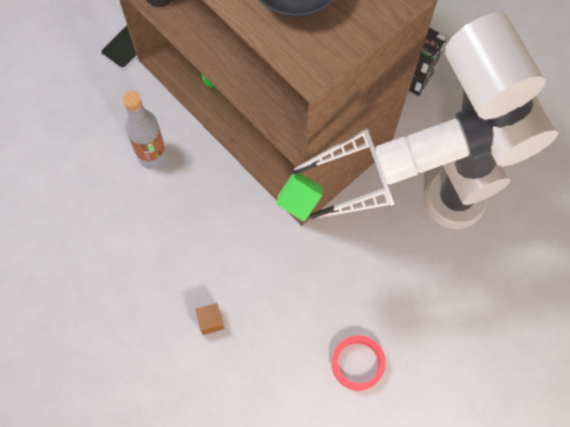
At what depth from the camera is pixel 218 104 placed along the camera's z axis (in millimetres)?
1557

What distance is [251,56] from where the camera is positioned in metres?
1.316

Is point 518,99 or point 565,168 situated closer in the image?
point 518,99

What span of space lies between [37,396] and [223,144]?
58.8 centimetres

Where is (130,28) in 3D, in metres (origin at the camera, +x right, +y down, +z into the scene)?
(-0.299, -0.359, 1.483)

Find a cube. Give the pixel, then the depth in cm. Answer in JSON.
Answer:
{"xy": [209, 319], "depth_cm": 136.3}

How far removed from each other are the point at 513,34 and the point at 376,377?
0.669 m

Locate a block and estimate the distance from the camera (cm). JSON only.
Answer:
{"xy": [299, 196], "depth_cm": 109.3}

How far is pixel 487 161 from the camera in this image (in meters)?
1.211

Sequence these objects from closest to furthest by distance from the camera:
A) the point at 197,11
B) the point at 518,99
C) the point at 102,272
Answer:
the point at 518,99, the point at 197,11, the point at 102,272

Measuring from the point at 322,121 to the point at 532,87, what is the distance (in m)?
0.299

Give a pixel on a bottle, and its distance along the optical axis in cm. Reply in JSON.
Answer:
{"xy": [143, 133], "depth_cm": 137.3}

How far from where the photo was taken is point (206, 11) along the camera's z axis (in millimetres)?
1347

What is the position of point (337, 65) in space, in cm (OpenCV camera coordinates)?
(7.2, -20.1, 103.1)

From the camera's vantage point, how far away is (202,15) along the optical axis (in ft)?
4.409

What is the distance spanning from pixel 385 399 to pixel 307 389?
0.142m

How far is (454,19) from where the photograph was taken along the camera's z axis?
64.62 inches

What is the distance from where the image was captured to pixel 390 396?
1358mm

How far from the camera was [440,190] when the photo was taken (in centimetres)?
146.2
